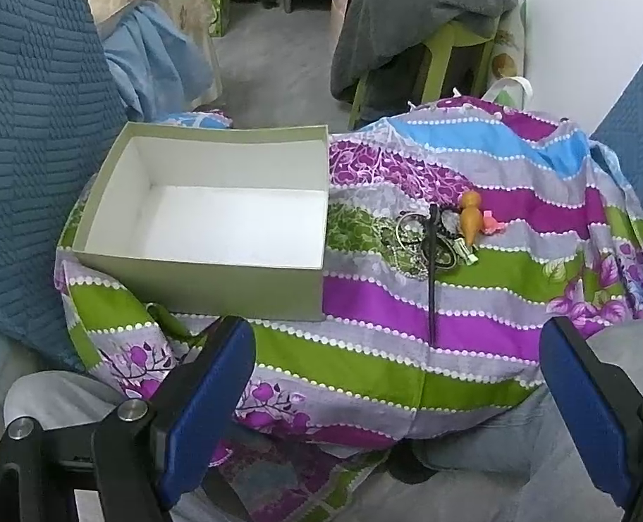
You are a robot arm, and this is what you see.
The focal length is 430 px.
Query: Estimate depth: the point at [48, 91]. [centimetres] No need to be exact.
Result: I'd say 38 centimetres.
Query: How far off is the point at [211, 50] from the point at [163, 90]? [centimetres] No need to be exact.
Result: My estimate is 38 centimetres.
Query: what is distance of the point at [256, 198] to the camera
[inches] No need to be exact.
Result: 21 inches.
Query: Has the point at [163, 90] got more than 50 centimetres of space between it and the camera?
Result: yes
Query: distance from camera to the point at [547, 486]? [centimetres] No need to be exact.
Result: Looks like 29 centimetres.
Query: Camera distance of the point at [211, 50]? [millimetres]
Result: Approximately 1008 millimetres.
